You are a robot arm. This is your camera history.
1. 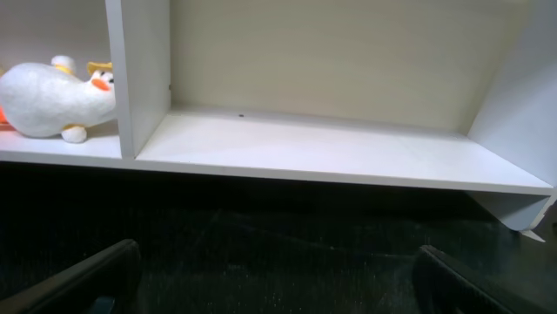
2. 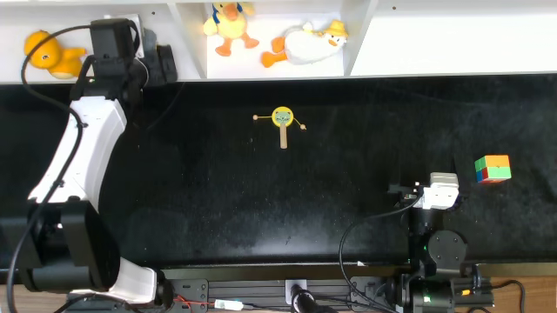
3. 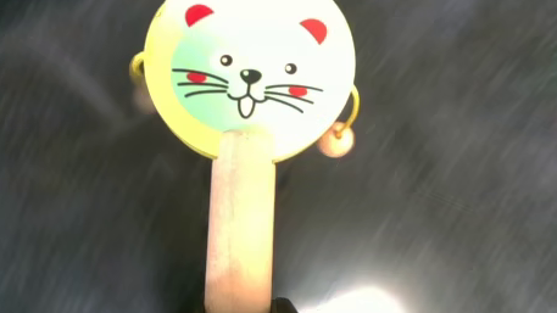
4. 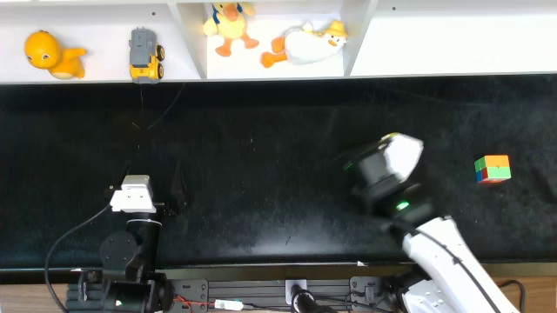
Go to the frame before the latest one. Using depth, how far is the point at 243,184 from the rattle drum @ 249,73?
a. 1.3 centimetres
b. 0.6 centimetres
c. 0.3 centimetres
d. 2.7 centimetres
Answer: d.
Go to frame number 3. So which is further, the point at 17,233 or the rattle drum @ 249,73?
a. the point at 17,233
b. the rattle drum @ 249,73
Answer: a.
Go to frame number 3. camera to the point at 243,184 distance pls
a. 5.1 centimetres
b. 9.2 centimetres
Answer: b.
